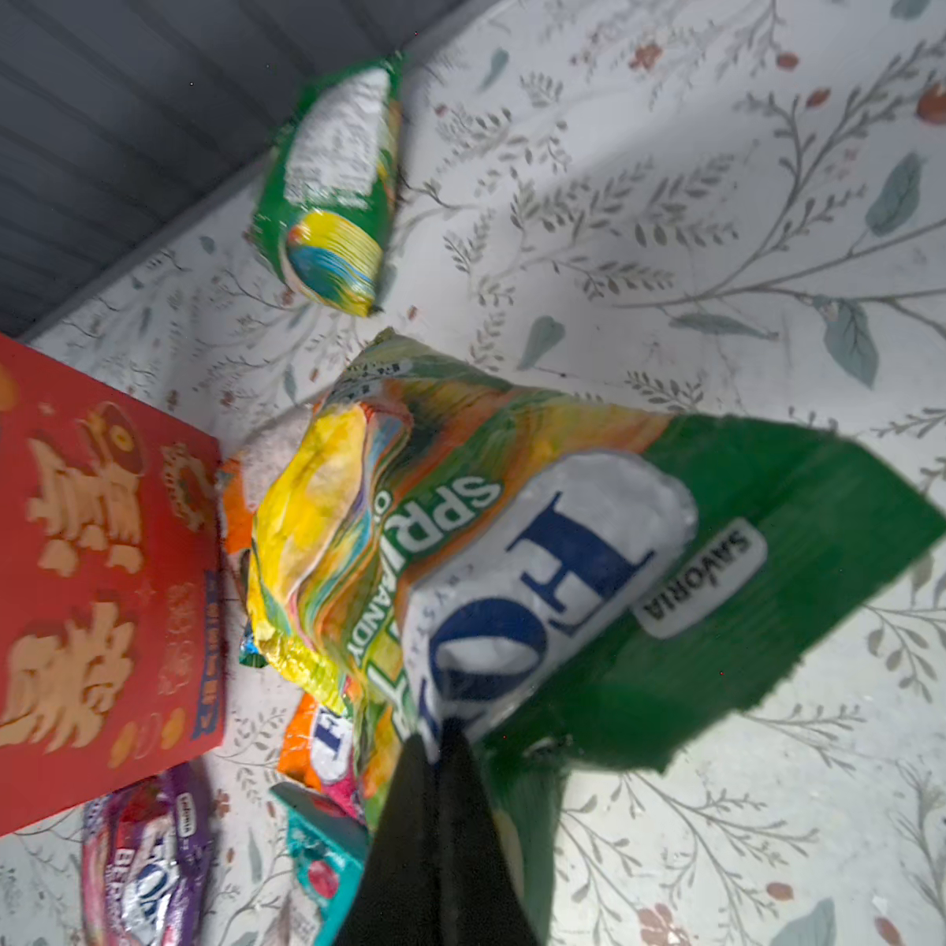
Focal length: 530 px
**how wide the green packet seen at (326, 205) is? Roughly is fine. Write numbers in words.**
eight centimetres

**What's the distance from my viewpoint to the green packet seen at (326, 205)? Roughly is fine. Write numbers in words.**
thirty-two centimetres

